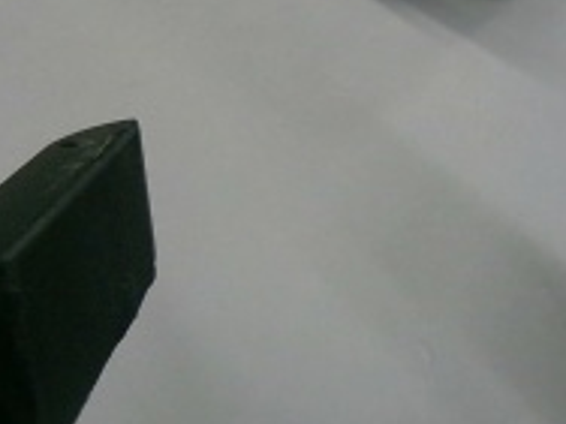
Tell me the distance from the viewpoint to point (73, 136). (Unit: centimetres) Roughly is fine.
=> 10 centimetres
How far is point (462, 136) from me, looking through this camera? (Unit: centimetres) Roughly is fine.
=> 16 centimetres
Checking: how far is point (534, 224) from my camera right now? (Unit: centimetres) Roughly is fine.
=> 14 centimetres
